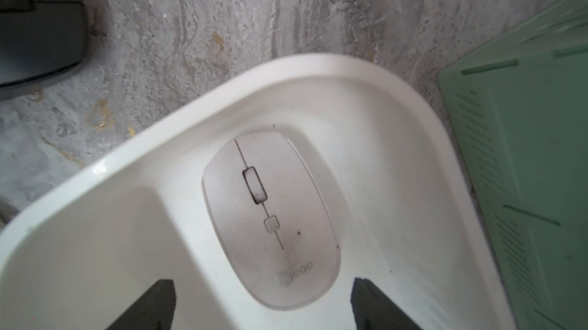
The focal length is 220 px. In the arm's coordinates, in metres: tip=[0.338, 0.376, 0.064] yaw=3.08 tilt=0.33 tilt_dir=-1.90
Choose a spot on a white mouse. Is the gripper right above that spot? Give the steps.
White mouse: pixel (270, 218)
Going straight down, the gripper lands at: (267, 238)
Gap right in the picture ≈ 0.001 m
Gap up in the picture ≈ 0.012 m
Picture right, in the arm's axes = (cos(yaw), sin(yaw)) = (cos(3.08), sin(3.08)) = (-0.998, 0.062)
Picture up, in the arm's axes = (-sin(yaw), cos(yaw)) = (-0.062, -0.998)
Move = gap right · picture right + gap up · picture up = 0.001 · (-0.998, 0.062) + 0.012 · (-0.062, -0.998) = (-0.002, -0.012) m
Target = tip + move = (0.338, 0.376) + (-0.002, -0.012) = (0.336, 0.364) m
Distance to move = √((-0.002)² + (-0.012)²) = 0.012 m
Lined up (within 0.02 m)? 0.012 < 0.02, so yes
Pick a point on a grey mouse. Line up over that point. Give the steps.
Grey mouse: pixel (22, 28)
Going straight down, the gripper lands at: (267, 238)
Gap right in the picture ≈ -0.103 m
Gap up in the picture ≈ 0.100 m
Picture right, in the arm's axes = (cos(yaw), sin(yaw)) = (cos(3.08), sin(3.08)) = (-0.998, 0.062)
Picture up, in the arm's axes = (-sin(yaw), cos(yaw)) = (-0.062, -0.998)
Move = gap right · picture right + gap up · picture up = -0.103 · (-0.998, 0.062) + 0.100 · (-0.062, -0.998) = (0.097, -0.106) m
Target = tip + move = (0.338, 0.376) + (0.097, -0.106) = (0.435, 0.270) m
Distance to move = √(0.097² + (-0.106)²) = 0.144 m
Lined up to begin with (within 0.02 m)? 0.144 ≥ 0.02, so no
